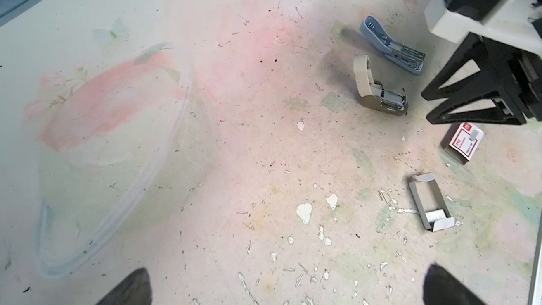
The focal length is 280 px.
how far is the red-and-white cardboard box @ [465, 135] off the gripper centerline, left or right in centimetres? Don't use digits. right: twenty-four centimetres
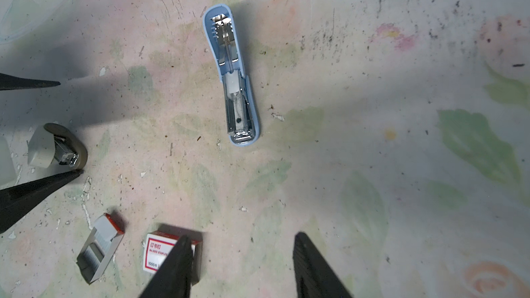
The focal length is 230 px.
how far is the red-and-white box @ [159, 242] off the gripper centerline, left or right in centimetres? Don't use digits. left: seven centimetres
